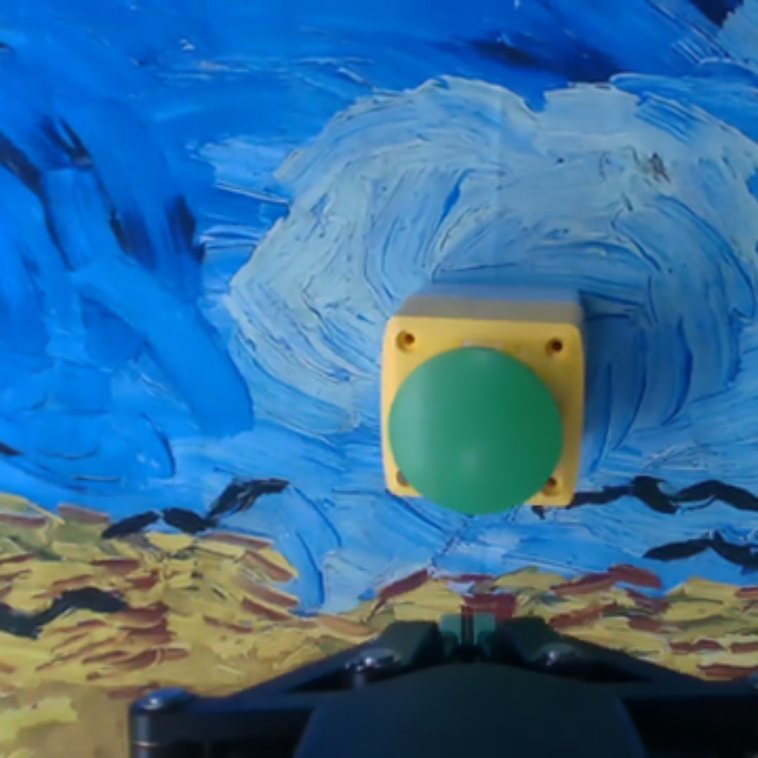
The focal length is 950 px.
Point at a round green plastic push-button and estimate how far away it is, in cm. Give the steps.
Location: (474, 420)
Opposite edges: (390, 431), (561, 431)
Apparent size = 561 - 390 = 171 px
Actual size ≈ 5.8 cm
Depth = focal length * actual size / apparent size = 950 * 5.8 / 171 = 32.2 cm
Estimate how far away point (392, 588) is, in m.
0.438
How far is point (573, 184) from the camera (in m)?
0.382
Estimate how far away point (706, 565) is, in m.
0.417
